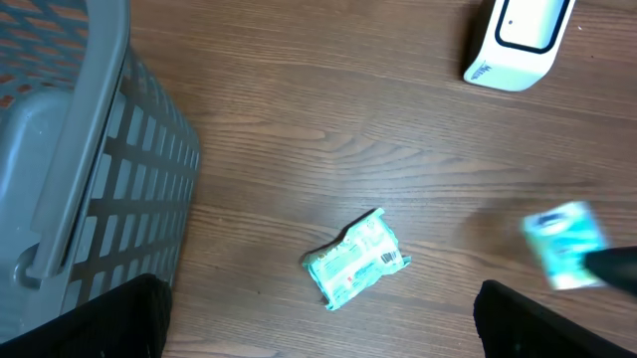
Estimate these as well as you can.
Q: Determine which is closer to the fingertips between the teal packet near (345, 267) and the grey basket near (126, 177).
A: the grey basket
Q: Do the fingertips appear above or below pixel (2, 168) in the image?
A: below
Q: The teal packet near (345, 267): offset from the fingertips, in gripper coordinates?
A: 3.0 cm to the right; 18.9 cm down; 22.8 cm forward
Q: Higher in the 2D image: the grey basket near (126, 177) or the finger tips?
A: the grey basket near (126, 177)
